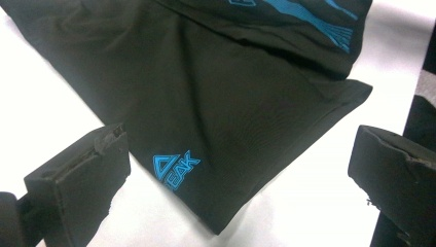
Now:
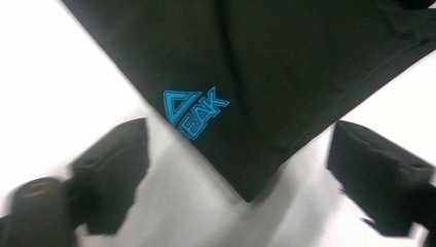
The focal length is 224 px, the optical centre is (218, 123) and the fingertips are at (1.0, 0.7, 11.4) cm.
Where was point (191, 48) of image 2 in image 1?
[173, 122]
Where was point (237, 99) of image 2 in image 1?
[206, 157]
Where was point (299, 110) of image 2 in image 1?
[254, 162]
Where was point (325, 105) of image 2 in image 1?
[274, 157]
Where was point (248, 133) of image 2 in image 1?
[215, 182]
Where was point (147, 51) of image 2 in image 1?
[141, 128]
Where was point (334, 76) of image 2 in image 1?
[279, 135]
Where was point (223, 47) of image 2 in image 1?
[196, 120]
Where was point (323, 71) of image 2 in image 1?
[271, 131]
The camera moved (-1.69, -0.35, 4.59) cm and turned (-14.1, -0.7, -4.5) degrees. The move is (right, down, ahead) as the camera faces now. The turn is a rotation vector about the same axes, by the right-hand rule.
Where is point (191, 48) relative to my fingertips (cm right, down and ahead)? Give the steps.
In image 1: (173, 122)
Lens distortion: small
With the camera's turn undone = (173, 122) rotated by (14.1, 0.7, 4.5) degrees = (177, 62)
Shift in x = 177 − 191 = -14 px
Pixels from centre = 177 − 218 = -41 px
Depth = (focal length × move right − pixels from centre × move ahead) / shift = (224 × (-1.69) − (-41) × 4.59) / (-14) = (-378.56 − (-188.19)) / (-14) = -190.37 / (-14) = 13.6 cm
Right of the camera = (x − centre x) × depth / focal length = (191 − 218) × 13.6 / 224 = -1.6 cm
Down from the camera = (y − centre y) × depth / focal length = (48 − 123) × 13.6 / 224 = -4.6 cm
Offset = (right, down, depth) − fingertips = (-1.6, -4.6, 13.6) − (1.0, 0.7, 11.4) = (-2.6, -5.3, 2.2) cm
Between the fingers? no
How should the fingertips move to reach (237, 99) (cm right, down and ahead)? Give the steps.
In image 1: (206, 157)
Lens distortion: small
With the camera's turn undone = (206, 157) rotated by (14.1, 0.7, 4.5) degrees = (208, 101)
Shift in x = 208 − 237 = -29 px
Pixels from centre = 208 − 218 = -10 px
Depth = (focal length × move right − pixels from centre × move ahead) / shift = (224 × (-1.69) − (-10) × 4.59) / (-29) = (-378.56 − (-45.9)) / (-29) = -332.66 / (-29) = 11.5 cm
Right of the camera = (x − centre x) × depth / focal length = (237 − 218) × 11.5 / 224 = 1.0 cm
Down from the camera = (y − centre y) × depth / focal length = (99 − 123) × 11.5 / 224 = -1.2 cm
Offset = (right, down, depth) − fingertips = (1.0, -1.2, 11.5) − (1.0, 0.7, 11.4) = (0.0, -1.9, 0.1) cm
Between the fingers? no
